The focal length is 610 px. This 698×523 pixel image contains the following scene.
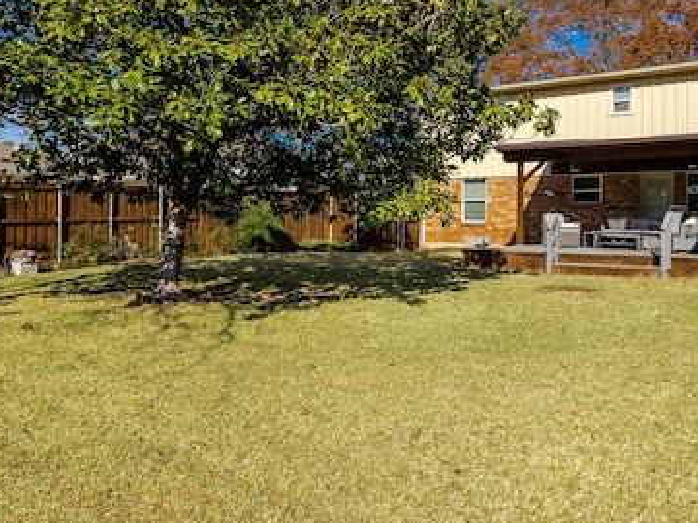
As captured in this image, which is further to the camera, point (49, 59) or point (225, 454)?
point (49, 59)

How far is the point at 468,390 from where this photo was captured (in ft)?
15.4

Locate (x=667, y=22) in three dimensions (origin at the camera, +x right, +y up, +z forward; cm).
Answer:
(1375, 1031, 2504)

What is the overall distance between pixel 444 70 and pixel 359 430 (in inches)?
213

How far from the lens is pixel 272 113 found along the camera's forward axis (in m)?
6.77

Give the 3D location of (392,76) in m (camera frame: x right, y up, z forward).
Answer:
(0.50, 2.08, 6.69)

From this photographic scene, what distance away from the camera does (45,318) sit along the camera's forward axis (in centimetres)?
743

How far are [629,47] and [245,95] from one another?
80.7 feet

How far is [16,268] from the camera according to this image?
12290mm

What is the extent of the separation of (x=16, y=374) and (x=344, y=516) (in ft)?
11.7

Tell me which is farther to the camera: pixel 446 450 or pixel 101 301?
pixel 101 301

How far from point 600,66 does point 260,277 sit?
2280 cm

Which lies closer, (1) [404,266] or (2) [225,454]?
(2) [225,454]

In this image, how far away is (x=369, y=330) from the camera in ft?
22.2

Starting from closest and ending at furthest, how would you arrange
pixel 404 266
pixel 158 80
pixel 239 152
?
pixel 158 80, pixel 239 152, pixel 404 266

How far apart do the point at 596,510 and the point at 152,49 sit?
16.3 ft

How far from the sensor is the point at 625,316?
737 cm

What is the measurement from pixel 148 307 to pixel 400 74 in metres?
4.32

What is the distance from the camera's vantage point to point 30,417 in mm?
4262

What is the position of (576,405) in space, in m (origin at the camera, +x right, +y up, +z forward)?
(1.62, -1.01, 4.32)

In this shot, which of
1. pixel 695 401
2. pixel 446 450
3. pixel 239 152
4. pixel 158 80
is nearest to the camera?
pixel 446 450

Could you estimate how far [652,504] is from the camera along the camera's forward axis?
298cm

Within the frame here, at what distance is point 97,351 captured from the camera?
5.95m
